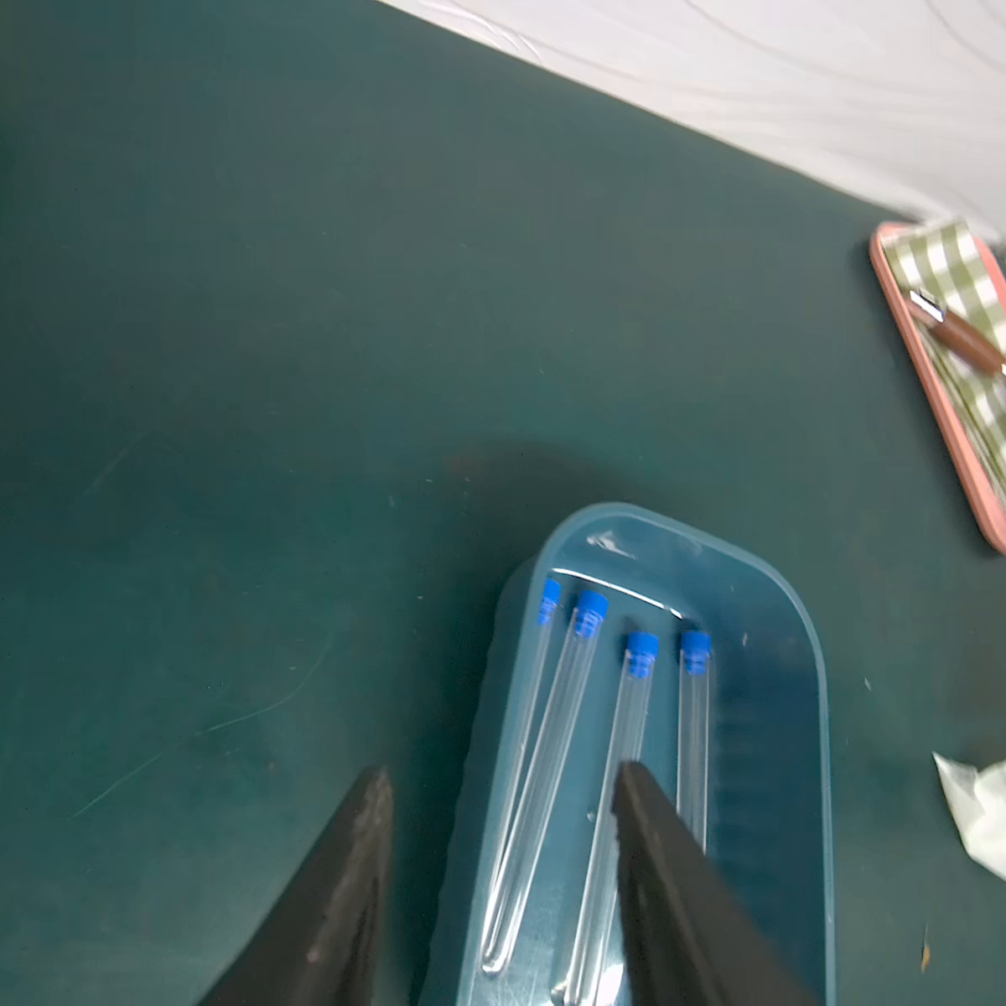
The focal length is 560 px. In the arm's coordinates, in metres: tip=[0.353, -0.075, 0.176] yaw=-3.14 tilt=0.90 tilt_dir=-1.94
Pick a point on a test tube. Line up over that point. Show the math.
Test tube: pixel (507, 903)
Where the gripper would land: (338, 747)
Offset right in the image ≈ 0.077 m
Offset up in the image ≈ -0.060 m
Image right, in the arm's axes = (cos(yaw), sin(yaw)) = (cos(-3.14), sin(-3.14)) = (-1.000, -0.002)
Image up, in the arm's axes = (-sin(yaw), cos(yaw)) = (0.002, -1.000)
Move = offset right × image right + offset up × image up = 0.077 × (-1.000, -0.002) + (-0.060) × (0.002, -1.000) = (-0.077, 0.060) m
Goal = tip + move = (0.353, -0.075) + (-0.077, 0.060) = (0.276, -0.015) m
Distance to move = √((-0.077)² + 0.060²) = 0.098 m
Lined up before the move (within 0.02 m)? 0.098 ≥ 0.02, so no
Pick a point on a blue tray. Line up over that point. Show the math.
Blue tray: pixel (675, 578)
Where the gripper would land: (338, 747)
Offset right in the image ≈ 0.166 m
Offset up in the image ≈ 0.076 m
Image right, in the arm's axes = (cos(yaw), sin(yaw)) = (cos(-3.14), sin(-3.14)) = (-1.000, -0.002)
Image up, in the arm's axes = (-sin(yaw), cos(yaw)) = (0.002, -1.000)
Move = offset right × image right + offset up × image up = 0.166 × (-1.000, -0.002) + 0.076 × (0.002, -1.000) = (-0.166, -0.076) m
Goal = tip + move = (0.353, -0.075) + (-0.166, -0.076) = (0.187, -0.151) m
Distance to move = √((-0.166)² + (-0.076)²) = 0.183 m
Lined up before the move (within 0.02 m)? 0.183 ≥ 0.02, so no
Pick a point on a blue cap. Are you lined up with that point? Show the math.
Blue cap: pixel (641, 644)
Where the gripper would land: (338, 747)
Offset right in the image ≈ 0.149 m
Offset up in the image ≈ 0.044 m
Image right, in the arm's axes = (cos(yaw), sin(yaw)) = (cos(-3.14), sin(-3.14)) = (-1.000, -0.002)
Image up, in the arm's axes = (-sin(yaw), cos(yaw)) = (0.002, -1.000)
Move = offset right × image right + offset up × image up = 0.149 × (-1.000, -0.002) + 0.044 × (0.002, -1.000) = (-0.149, -0.044) m
Goal = tip + move = (0.353, -0.075) + (-0.149, -0.044) = (0.204, -0.119) m
Distance to move = √((-0.149)² + (-0.044)²) = 0.155 m
Lined up (within 0.02 m)? 0.155 ≥ 0.02, so no
